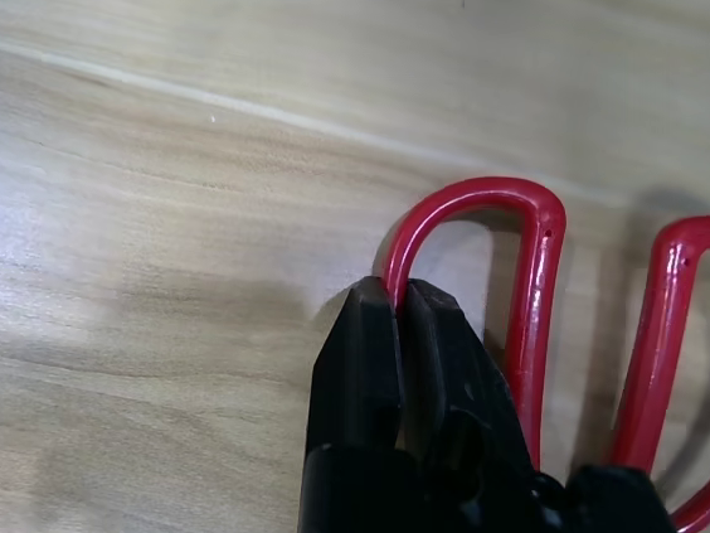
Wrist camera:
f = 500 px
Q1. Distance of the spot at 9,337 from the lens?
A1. I'd say 12.0 cm.

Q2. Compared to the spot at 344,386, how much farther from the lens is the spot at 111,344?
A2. Roughly 3.9 cm farther from the camera.

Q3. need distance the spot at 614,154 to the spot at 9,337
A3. They're about 16.5 cm apart.

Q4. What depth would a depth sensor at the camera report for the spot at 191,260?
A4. It's about 12.6 cm away.

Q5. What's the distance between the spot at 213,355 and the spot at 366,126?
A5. roughly 7.3 cm

